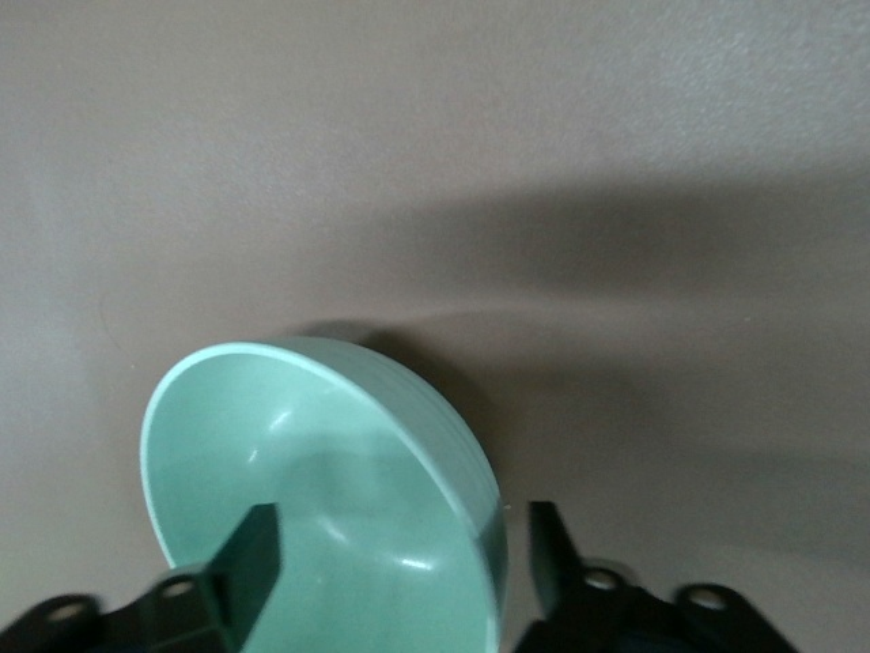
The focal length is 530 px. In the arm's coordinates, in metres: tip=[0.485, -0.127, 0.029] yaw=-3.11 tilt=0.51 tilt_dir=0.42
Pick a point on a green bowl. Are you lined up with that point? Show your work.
Green bowl: pixel (318, 427)
Going straight down, the gripper lands at: (452, 464)
Offset right in the picture ≈ -0.057 m
Offset up in the picture ≈ 0.005 m
Picture right, in the arm's axes = (cos(yaw), sin(yaw)) = (cos(-3.11), sin(-3.11)) = (-1.000, -0.032)
Picture up, in the arm's axes = (-sin(yaw), cos(yaw)) = (0.032, -1.000)
Move = offset right × picture right + offset up × picture up = -0.057 × (-1.000, -0.032) + 0.005 × (0.032, -1.000) = (0.057, -0.003) m
New position = tip + move = (0.485, -0.127) + (0.057, -0.003) = (0.542, -0.130) m
Distance to move = √(0.057² + (-0.003)²) = 0.057 m
Lined up (within 0.02 m)? 0.057 ≥ 0.02, so no
